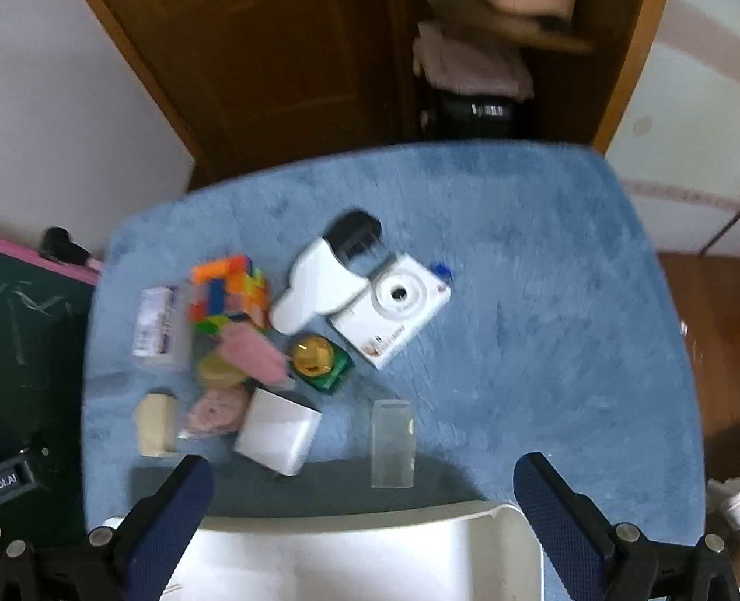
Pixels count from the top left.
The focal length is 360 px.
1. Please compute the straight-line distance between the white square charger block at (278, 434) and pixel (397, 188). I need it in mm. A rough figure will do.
Looks like 263 mm.
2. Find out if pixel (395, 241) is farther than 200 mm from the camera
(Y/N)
Y
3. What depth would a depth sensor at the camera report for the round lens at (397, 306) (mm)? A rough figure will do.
The depth is 286 mm.
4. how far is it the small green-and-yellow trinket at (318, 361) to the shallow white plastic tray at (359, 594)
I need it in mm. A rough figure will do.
It's about 193 mm.
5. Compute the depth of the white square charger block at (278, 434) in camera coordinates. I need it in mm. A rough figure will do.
I'd estimate 251 mm.
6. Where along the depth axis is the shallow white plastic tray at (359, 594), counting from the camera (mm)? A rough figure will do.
That's 214 mm.
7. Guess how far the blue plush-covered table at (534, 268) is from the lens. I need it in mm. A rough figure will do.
309 mm or so.
